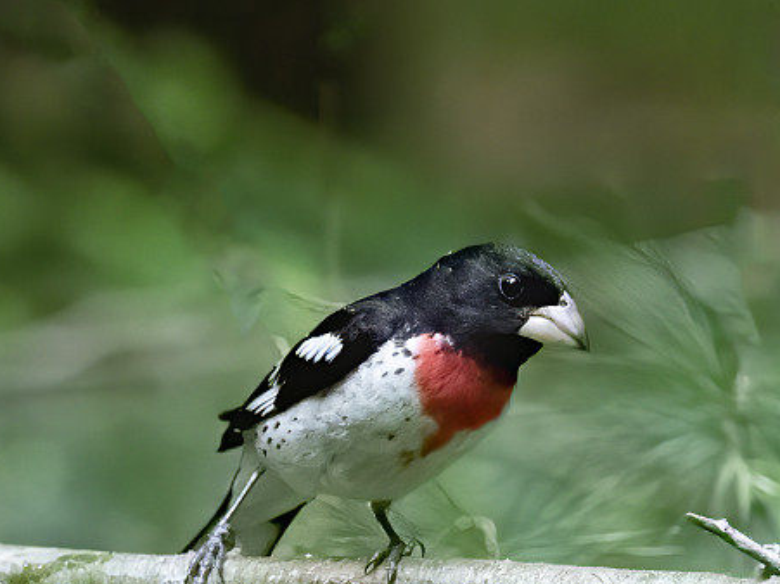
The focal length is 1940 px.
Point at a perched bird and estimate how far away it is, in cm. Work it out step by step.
Location: (388, 396)
Edges: (187, 548), (550, 268)
Size in the image = √((550 - 187)² + (548 - 268)²) = 458 px
Real size ≈ 16.5 cm
Distance from the camera = focal length × real size / size in the image = 1940 × 16.5 / 458 = 69.9 cm
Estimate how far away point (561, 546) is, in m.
0.763
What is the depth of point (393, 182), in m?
0.991
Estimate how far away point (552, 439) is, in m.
0.788
